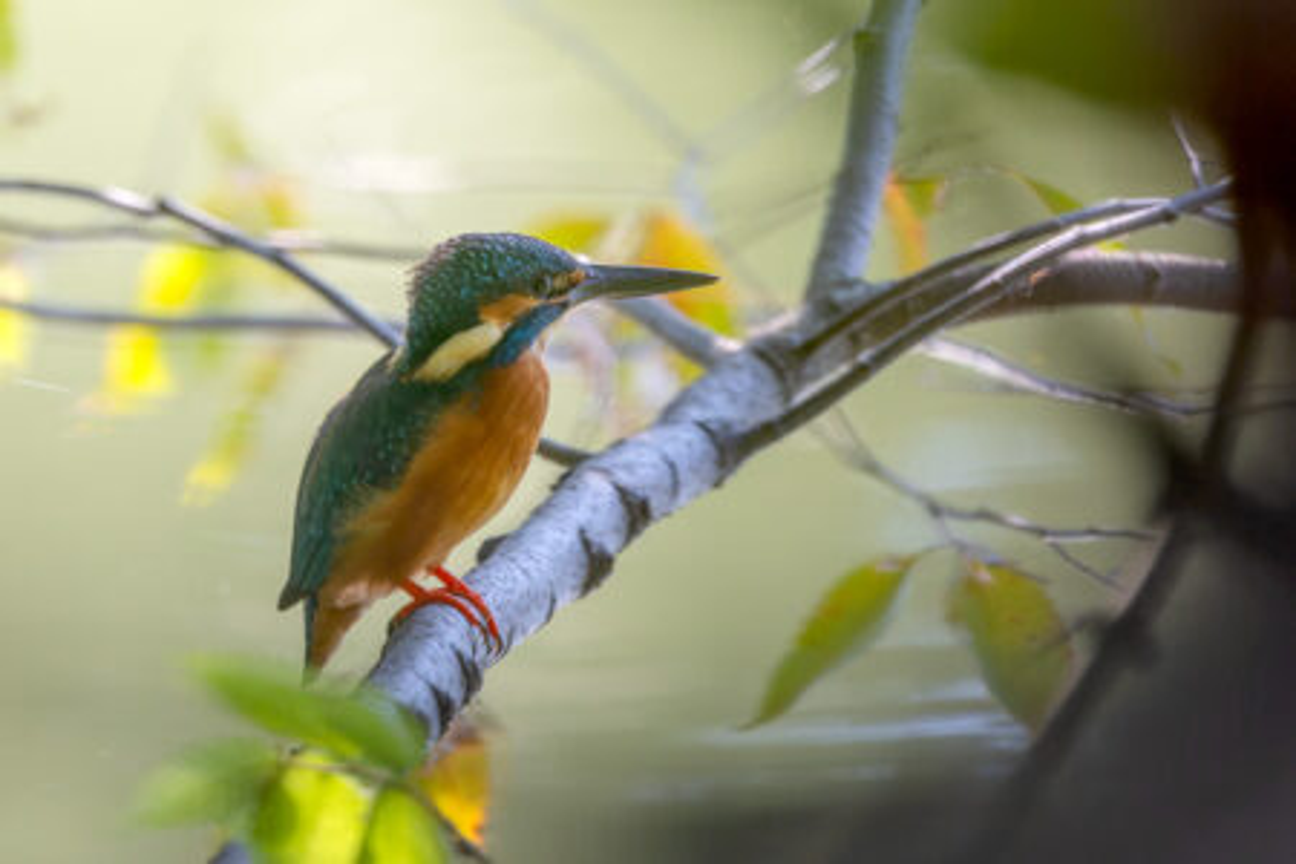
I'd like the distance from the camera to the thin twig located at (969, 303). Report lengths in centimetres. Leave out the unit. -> 53.5
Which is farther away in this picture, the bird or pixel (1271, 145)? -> bird
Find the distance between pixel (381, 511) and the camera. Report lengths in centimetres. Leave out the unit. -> 52.1
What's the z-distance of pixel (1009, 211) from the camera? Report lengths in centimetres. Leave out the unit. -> 50.7
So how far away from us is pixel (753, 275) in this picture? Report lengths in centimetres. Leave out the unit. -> 73.4
